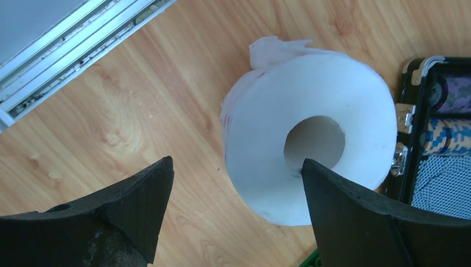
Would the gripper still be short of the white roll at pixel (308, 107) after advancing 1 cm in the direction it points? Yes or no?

yes

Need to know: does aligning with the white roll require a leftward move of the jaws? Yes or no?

no

